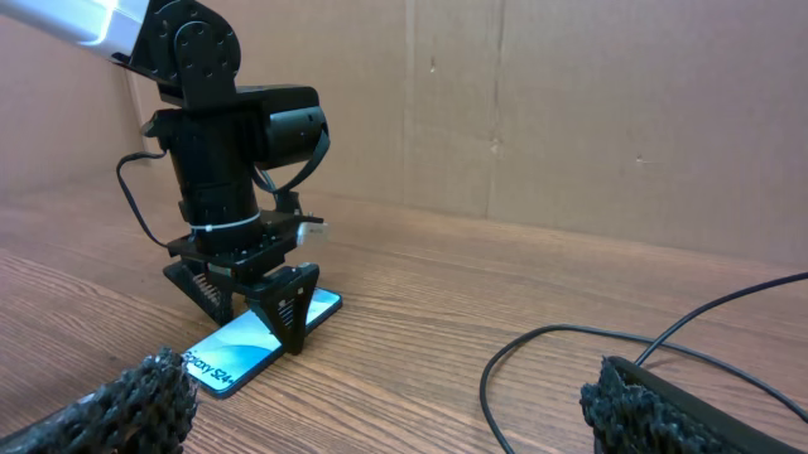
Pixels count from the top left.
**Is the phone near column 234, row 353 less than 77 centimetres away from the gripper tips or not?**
yes

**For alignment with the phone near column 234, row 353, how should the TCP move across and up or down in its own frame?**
left by 15.1 centimetres and down by 18.7 centimetres

